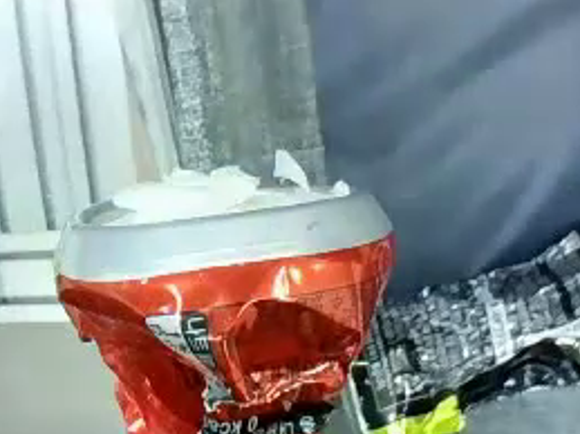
Operator: Estimate the distance from the camera to the crushed red can located at x=229, y=403.
Robot: 11.2cm
Operator: What's the z-distance of the spot at pixel x=75, y=262 from the camera?
Robot: 11.1cm
Operator: Determine the distance from the crushed red can located at x=229, y=403 to the spot at pixel x=453, y=27.
Robot: 20.3cm
Operator: I need to know which is nearer the camera, the spot at pixel x=50, y=19 or the spot at pixel x=478, y=419.
Robot: the spot at pixel x=478, y=419
Operator: Camera-to-spot at pixel x=169, y=197 range?
Robot: 11.7cm
Operator: Okay, the spot at pixel x=66, y=189 versus the spot at pixel x=258, y=106: which one's closer to the camera?
Robot: the spot at pixel x=258, y=106
Operator: What's the z-distance of the spot at pixel x=453, y=27 from the camera?
Robot: 27.9cm
